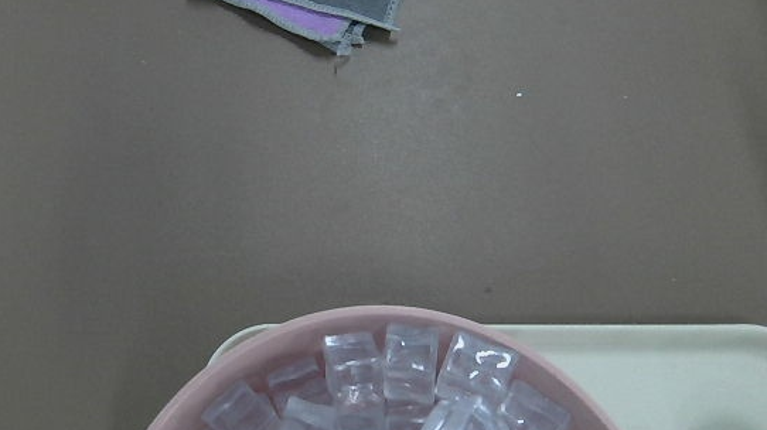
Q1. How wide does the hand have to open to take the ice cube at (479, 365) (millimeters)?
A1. The ice cube at (479, 365): about 24 mm.

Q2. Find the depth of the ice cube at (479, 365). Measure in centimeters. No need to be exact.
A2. I'd estimate 24 cm.

